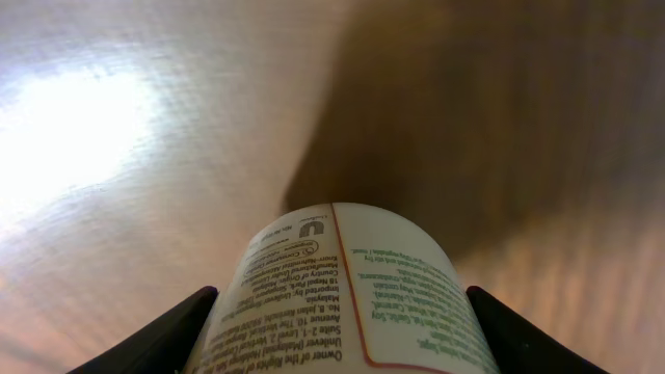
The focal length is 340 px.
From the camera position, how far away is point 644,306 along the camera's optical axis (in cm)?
16.3

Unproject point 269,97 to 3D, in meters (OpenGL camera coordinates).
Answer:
(-0.019, 0.026, -0.097)

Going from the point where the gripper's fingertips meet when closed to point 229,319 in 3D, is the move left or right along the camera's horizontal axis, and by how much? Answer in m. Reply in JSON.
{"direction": "left", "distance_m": 0.020}

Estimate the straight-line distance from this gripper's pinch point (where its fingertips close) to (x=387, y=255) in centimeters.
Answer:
3.1

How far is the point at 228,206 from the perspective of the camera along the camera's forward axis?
0.116 metres

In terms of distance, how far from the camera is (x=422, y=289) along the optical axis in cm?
6.9

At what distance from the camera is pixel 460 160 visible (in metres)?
0.113

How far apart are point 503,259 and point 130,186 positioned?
142mm

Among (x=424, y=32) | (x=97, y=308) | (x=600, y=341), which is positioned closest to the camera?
(x=424, y=32)

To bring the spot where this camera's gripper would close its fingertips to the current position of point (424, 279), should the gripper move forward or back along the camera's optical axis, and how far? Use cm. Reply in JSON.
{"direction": "back", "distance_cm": 2.3}

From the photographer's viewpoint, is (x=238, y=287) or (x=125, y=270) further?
(x=125, y=270)

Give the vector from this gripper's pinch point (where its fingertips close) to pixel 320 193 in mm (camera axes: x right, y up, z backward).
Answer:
(-4, 32, -21)

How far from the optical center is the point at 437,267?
0.081m

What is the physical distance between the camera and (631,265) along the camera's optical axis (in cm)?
14.6

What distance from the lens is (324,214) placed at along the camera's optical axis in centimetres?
8.8

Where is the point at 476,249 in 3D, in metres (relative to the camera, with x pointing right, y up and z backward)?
(0.057, -0.025, -0.134)

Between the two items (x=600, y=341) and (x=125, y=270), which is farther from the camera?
(x=600, y=341)

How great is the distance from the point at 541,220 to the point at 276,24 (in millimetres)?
117

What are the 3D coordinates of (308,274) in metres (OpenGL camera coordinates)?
(-0.005, -0.018, -0.069)

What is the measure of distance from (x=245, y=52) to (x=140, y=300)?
111 millimetres

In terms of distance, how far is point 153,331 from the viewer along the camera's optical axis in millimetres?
68

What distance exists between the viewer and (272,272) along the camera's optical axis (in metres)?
0.073

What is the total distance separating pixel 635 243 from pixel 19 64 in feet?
0.727

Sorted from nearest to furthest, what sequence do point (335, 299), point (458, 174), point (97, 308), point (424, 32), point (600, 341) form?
point (335, 299) → point (424, 32) → point (458, 174) → point (97, 308) → point (600, 341)

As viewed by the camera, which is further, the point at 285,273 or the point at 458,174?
the point at 458,174

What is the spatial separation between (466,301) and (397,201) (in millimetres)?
46
